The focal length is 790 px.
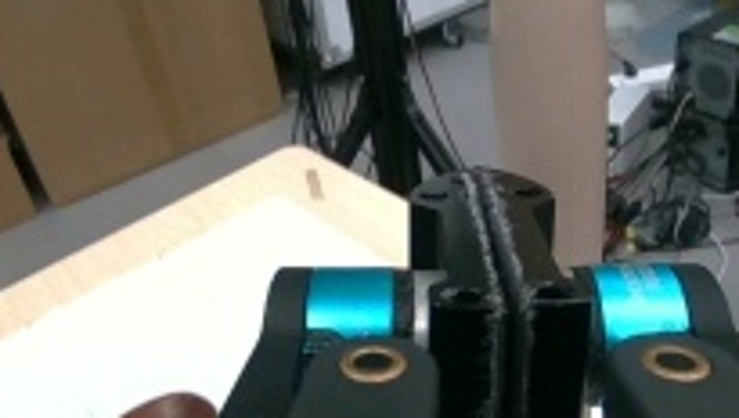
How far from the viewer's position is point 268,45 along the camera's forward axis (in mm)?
2372

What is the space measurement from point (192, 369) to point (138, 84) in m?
1.70

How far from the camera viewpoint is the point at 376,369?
71mm

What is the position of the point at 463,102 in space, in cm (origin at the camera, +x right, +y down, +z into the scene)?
(28.7, -32.3, 237.9)

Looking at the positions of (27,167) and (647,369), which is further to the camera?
(27,167)

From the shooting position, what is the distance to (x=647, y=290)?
86mm

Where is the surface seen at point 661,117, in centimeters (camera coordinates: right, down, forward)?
(76.0, -23.9, 201.3)

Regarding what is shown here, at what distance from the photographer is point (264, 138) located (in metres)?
2.37

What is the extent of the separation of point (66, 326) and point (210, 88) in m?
1.69

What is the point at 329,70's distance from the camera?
7.644 ft

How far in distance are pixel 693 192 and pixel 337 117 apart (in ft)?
3.00

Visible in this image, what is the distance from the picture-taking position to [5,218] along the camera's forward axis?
6.913 ft

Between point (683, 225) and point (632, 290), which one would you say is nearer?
point (632, 290)

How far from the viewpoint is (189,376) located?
607 millimetres

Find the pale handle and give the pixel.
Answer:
(549, 70)

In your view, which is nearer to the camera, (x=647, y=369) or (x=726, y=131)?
(x=647, y=369)

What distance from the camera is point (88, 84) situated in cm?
209.8

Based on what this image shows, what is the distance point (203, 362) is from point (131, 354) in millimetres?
65
